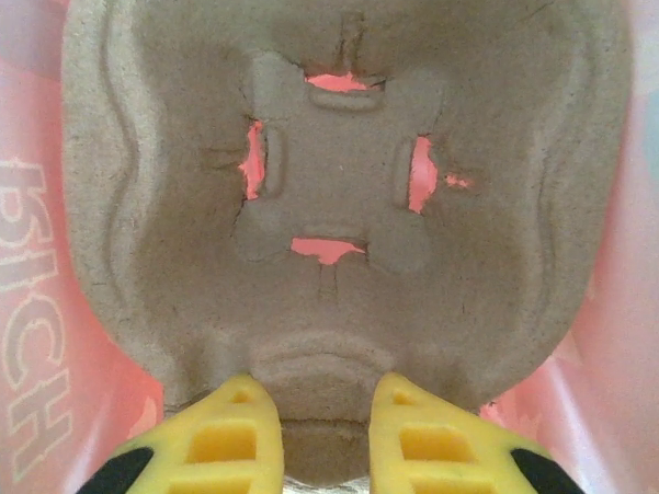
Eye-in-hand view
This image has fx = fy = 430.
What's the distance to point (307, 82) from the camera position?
Roughly 10.5 cm from the viewpoint.

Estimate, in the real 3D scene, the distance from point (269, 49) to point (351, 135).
2.8 cm or so.

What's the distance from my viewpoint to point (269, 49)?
It's roughly 9.8 cm from the lens.

